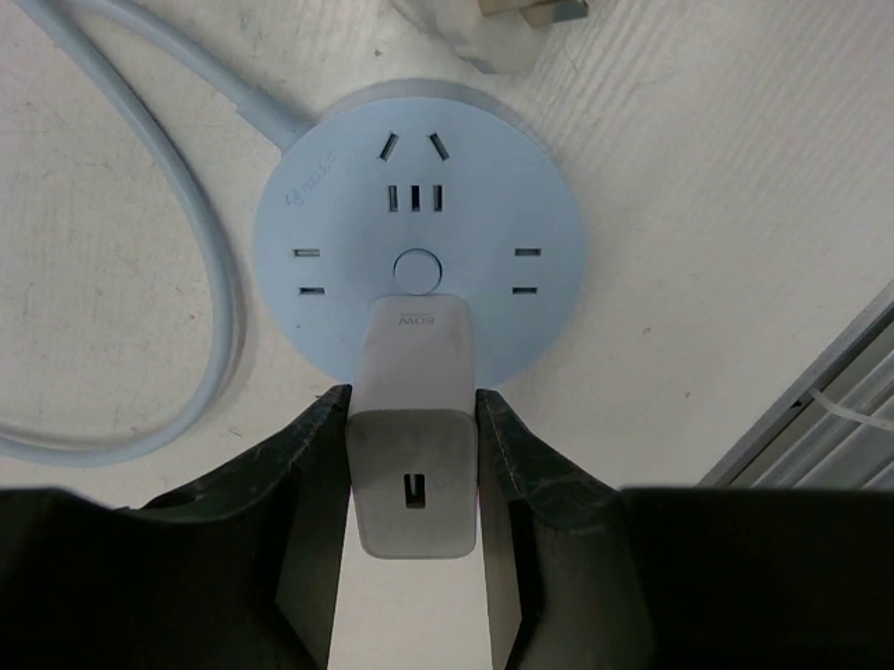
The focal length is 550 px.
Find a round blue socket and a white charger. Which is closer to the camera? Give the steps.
Round blue socket: pixel (416, 265), depth ≈ 16.2 cm
White charger: pixel (414, 433), depth ≈ 12.9 cm
Comparison: 12.9 < 16.2
Closer: white charger
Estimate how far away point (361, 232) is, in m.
0.159
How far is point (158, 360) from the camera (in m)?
0.220
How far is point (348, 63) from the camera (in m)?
0.163
